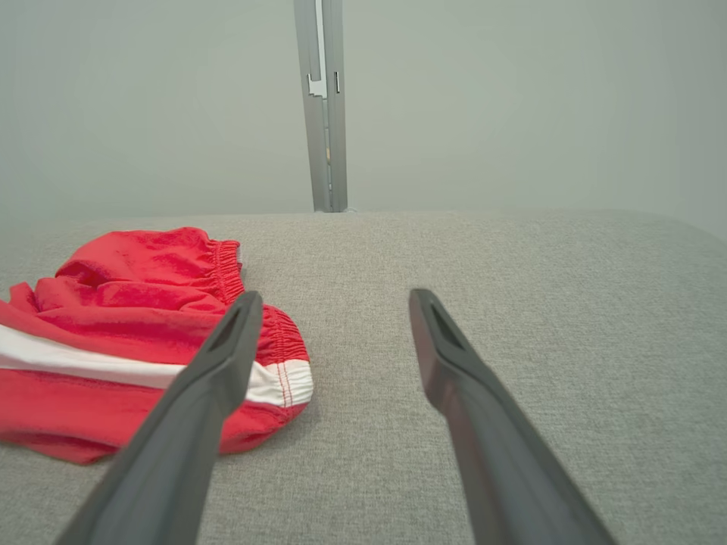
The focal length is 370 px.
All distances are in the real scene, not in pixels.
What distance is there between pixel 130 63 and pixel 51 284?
579mm

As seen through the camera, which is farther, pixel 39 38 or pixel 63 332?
pixel 39 38

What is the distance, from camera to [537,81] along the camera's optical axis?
67.8 centimetres

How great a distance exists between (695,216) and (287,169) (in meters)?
0.846

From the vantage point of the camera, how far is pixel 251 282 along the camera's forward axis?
32.4 centimetres

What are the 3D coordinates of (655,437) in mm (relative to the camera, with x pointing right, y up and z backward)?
(159, -90, -216)

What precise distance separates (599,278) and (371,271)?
193 mm

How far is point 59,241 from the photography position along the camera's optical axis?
414 mm

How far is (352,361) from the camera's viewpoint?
9.86 inches

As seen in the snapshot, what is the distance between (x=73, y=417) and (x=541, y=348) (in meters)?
0.293

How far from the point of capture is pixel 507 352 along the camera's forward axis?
0.863 feet

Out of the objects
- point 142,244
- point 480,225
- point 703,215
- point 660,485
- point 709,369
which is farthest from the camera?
point 703,215

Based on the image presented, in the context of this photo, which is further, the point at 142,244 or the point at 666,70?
the point at 666,70

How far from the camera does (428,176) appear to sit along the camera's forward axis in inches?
30.14

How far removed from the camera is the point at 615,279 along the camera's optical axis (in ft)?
1.110

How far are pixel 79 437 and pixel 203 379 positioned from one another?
0.587ft

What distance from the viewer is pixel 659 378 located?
0.816ft

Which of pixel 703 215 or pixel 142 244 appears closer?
pixel 142 244

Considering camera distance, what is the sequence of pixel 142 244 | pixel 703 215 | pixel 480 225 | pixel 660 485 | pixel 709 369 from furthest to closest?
pixel 703 215 > pixel 480 225 > pixel 142 244 > pixel 709 369 > pixel 660 485

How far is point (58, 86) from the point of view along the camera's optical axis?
2.089 ft

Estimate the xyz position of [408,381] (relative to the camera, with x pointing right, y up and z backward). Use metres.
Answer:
(0.028, -0.069, -0.239)

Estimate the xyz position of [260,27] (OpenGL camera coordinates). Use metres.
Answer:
(-0.173, 0.417, -0.611)

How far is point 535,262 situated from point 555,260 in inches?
0.83
